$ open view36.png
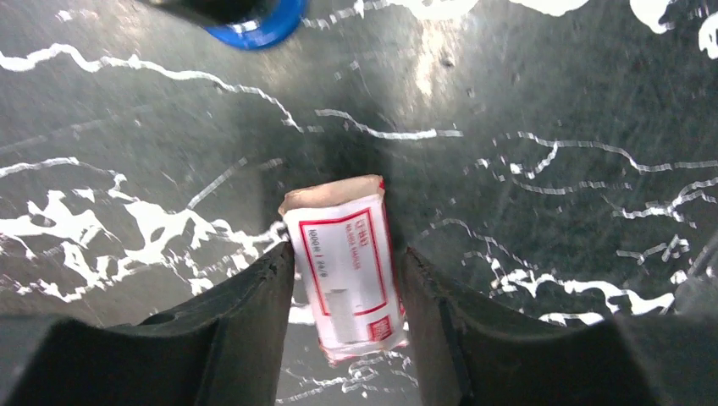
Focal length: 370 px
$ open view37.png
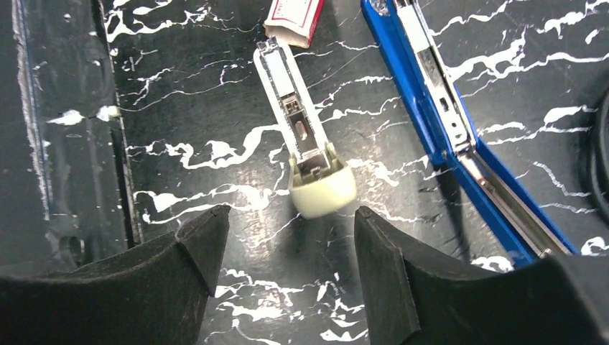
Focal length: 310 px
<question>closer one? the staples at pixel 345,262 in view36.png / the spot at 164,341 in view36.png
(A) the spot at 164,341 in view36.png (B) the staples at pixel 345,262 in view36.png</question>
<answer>(A) the spot at 164,341 in view36.png</answer>
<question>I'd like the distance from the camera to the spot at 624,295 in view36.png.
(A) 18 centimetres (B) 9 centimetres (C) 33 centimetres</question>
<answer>(A) 18 centimetres</answer>
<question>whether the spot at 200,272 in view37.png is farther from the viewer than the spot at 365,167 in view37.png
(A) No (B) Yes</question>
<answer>(A) No</answer>
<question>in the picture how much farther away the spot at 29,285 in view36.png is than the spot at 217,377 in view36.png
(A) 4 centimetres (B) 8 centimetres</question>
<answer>(B) 8 centimetres</answer>
